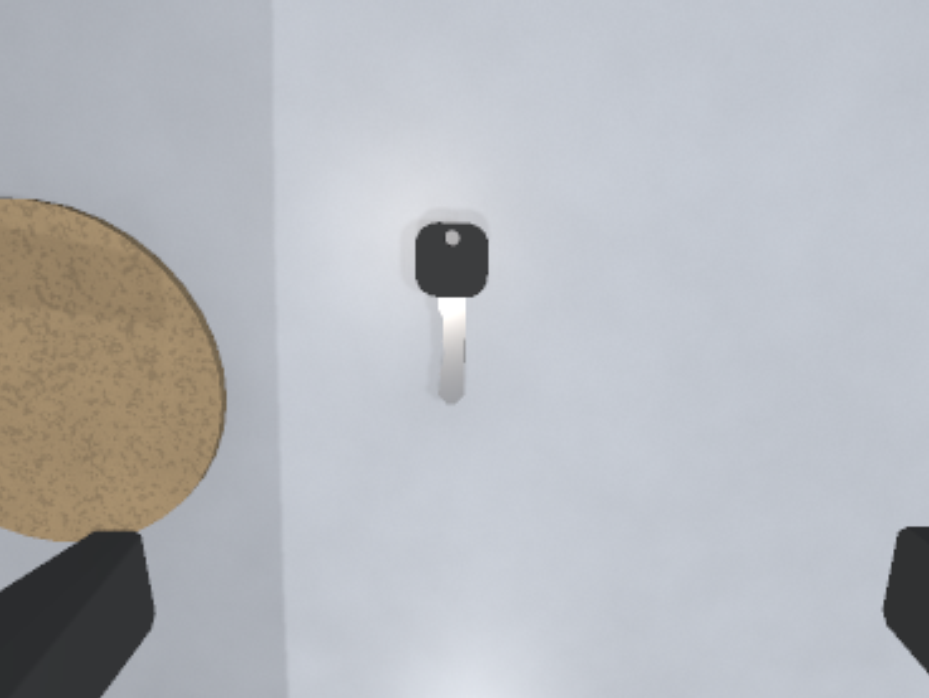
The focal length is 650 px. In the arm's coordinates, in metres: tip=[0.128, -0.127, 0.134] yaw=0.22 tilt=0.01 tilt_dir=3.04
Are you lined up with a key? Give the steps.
Key: pixel (451, 291)
Going straight down, the gripper lands at: (510, 378)
Offset right in the image ≈ -0.016 m
Offset up in the image ≈ 0.025 m
Image right, in the arm's axes = (cos(yaw), sin(yaw)) = (cos(0.22), sin(0.22)) = (0.976, 0.218)
Image up, in the arm's axes = (-sin(yaw), cos(yaw)) = (-0.218, 0.976)
Move = offset right × image right + offset up × image up = -0.016 × (0.976, 0.218) + 0.025 × (-0.218, 0.976) = (-0.021, 0.021) m
Goal = tip + move = (0.128, -0.127) + (-0.021, 0.021) = (0.107, -0.106) m
Distance to move = √((-0.021)² + 0.021²) = 0.030 m
Lined up (within 0.02 m)? 0.030 ≥ 0.02, so no
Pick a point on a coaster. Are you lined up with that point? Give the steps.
Coaster: pixel (41, 369)
Going straight down, the gripper lands at: (510, 378)
Offset right in the image ≈ -0.134 m
Offset up in the image ≈ 0.003 m
Image right, in the arm's axes = (cos(yaw), sin(yaw)) = (cos(0.22), sin(0.22)) = (0.976, 0.218)
Image up, in the arm's axes = (-sin(yaw), cos(yaw)) = (-0.218, 0.976)
Move = offset right × image right + offset up × image up = -0.134 × (0.976, 0.218) + 0.003 × (-0.218, 0.976) = (-0.131, -0.026) m
Goal = tip + move = (0.128, -0.127) + (-0.131, -0.026) = (-0.003, -0.153) m
Distance to move = √((-0.131)² + (-0.026)²) = 0.134 m
Lined up (within 0.02 m)? 0.134 ≥ 0.02, so no
